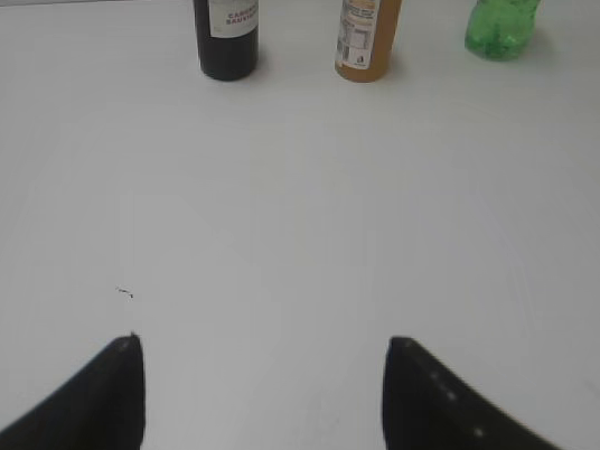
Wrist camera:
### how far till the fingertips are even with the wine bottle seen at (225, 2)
about 16.6 inches

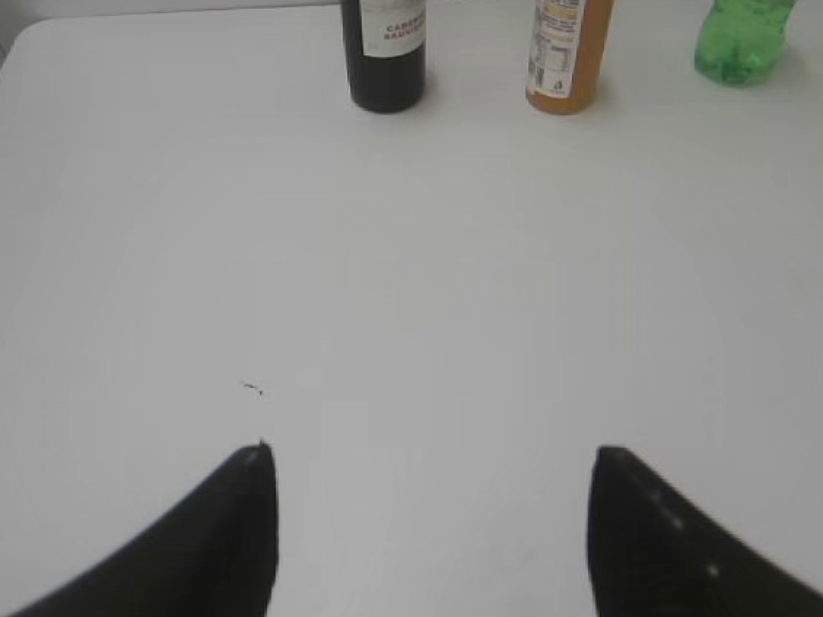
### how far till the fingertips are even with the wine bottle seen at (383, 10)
about 16.6 inches

